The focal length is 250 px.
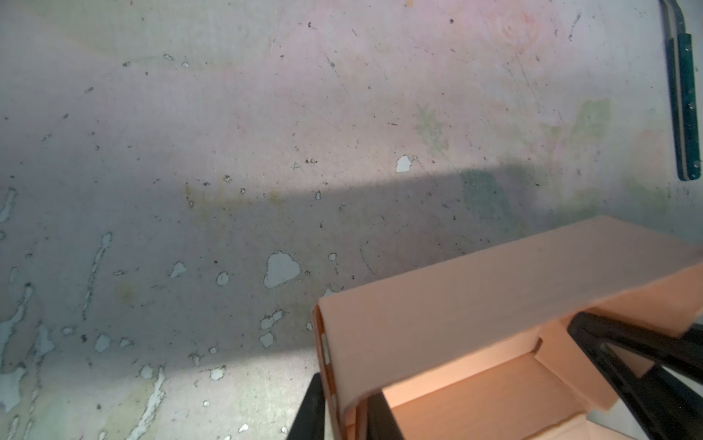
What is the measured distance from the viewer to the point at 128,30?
0.138 m

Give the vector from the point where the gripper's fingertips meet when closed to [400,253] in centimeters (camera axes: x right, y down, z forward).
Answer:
(3.9, -4.2, 6.7)

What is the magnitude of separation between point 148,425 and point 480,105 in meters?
0.277

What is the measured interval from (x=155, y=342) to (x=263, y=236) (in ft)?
0.251

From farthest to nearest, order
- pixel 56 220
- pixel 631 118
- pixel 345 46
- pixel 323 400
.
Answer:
pixel 631 118 → pixel 345 46 → pixel 56 220 → pixel 323 400

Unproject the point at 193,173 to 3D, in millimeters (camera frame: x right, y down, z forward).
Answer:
(-84, -35, 140)

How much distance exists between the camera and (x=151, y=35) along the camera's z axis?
5.50 inches

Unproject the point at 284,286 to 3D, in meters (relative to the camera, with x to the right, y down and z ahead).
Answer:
(-0.034, 0.026, 0.146)

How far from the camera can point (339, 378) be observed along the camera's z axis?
0.229ft

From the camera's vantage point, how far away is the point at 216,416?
0.446 ft

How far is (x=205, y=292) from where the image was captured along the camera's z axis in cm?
13.8

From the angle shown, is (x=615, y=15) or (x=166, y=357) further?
(x=615, y=15)

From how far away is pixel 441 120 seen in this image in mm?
172

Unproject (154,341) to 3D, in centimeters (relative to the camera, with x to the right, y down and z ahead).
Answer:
(-10.1, 5.0, 13.2)

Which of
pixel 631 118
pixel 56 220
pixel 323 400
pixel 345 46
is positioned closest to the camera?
pixel 323 400

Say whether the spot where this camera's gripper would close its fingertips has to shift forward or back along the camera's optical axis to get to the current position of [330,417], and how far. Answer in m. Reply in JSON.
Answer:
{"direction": "back", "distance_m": 0.018}

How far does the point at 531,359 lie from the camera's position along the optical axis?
163 millimetres

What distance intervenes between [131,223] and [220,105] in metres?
0.078

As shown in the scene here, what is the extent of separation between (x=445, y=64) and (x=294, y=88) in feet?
0.361

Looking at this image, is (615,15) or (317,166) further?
(615,15)

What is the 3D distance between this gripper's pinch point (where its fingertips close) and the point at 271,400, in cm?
7.1

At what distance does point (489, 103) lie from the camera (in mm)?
181

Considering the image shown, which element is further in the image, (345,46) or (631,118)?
(631,118)

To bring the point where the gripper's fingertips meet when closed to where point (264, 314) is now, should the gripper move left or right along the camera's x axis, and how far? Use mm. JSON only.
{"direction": "left", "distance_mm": 44}

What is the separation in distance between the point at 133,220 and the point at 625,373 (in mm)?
265

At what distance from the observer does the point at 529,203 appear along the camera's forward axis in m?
0.183

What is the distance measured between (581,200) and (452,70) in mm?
139
